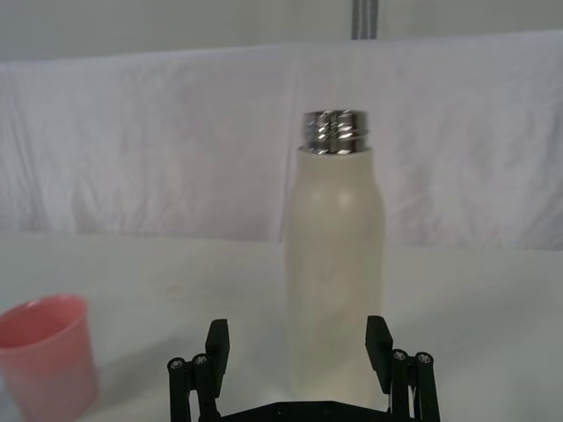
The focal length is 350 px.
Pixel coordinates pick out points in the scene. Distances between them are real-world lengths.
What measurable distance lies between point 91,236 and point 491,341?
0.633 m

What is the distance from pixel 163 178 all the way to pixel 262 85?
0.831 feet

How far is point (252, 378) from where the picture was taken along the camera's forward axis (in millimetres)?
308

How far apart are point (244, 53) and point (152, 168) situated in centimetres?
26.7

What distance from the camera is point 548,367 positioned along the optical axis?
30.3 centimetres

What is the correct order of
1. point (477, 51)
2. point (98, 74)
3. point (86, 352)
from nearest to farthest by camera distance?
point (86, 352)
point (477, 51)
point (98, 74)

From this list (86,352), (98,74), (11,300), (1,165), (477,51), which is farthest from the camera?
(1,165)

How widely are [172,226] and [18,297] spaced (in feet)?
0.916

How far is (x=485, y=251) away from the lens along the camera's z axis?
0.514 meters

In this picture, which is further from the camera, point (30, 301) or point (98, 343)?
point (98, 343)

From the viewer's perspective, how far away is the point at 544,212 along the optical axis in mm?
552

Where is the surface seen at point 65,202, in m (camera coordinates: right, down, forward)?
(-0.447, -0.028, 0.699)

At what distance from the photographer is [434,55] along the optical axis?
50.5cm

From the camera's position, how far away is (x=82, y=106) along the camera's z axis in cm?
62.5

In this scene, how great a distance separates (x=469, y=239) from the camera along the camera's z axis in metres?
0.587

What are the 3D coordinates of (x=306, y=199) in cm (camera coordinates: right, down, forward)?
(1.3, -1.1, 21.0)

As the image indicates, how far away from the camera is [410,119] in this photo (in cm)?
53.9

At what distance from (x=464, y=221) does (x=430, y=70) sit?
0.823ft

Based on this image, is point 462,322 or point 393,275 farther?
point 393,275

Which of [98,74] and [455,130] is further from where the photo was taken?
[98,74]

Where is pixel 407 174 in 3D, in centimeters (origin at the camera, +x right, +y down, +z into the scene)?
(20.2, -6.9, 56.8)

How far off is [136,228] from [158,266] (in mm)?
222

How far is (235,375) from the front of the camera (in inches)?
12.23
